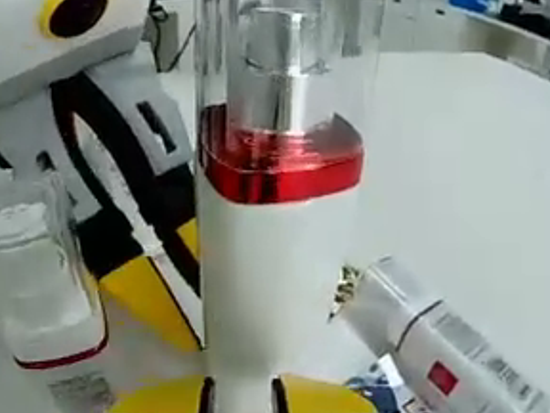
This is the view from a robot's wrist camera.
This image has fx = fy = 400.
**Question:** Determine whether the surface at (344,316) is positioned farther from the camera than the surface at (222,4). Answer yes or no.
**Answer:** Yes.

**Question:** The surface at (29,408) is less than 0.12 m from camera, true? Answer yes or no.
**Answer:** No.

**Question:** Camera distance of the surface at (140,153), in metres? Round it. Number only.
**Answer:** 0.16

**Question:** please estimate depth for the surface at (275,148)
(Unit: metres) Round it. Number only.
**Answer:** 0.09

**Question:** How far does the surface at (191,188) lie from the point of view of this shot, in metres? Round it. Number only.
**Answer:** 0.17

